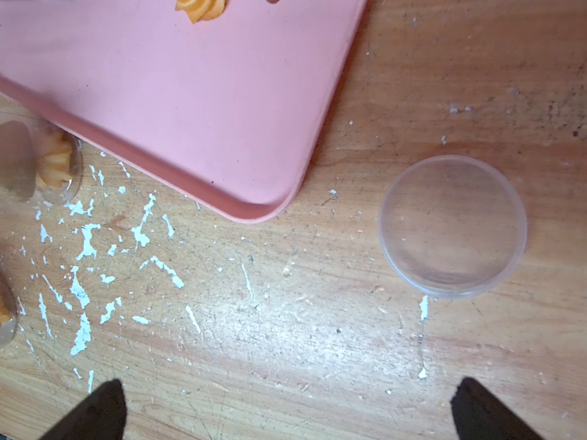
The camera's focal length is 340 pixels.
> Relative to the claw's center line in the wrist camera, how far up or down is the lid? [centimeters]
up by 0.4
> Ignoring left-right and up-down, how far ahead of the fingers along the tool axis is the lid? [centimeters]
8.5
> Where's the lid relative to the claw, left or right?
right
